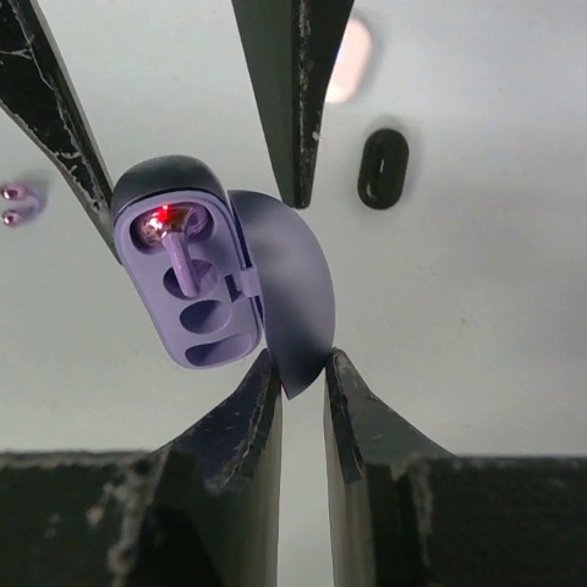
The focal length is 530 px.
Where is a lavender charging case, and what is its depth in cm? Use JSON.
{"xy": [257, 256], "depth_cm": 11.4}
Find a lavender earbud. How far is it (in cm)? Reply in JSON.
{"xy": [15, 192], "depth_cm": 35.7}
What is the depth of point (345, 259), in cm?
45.1
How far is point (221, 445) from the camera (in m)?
0.079
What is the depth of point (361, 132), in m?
0.443
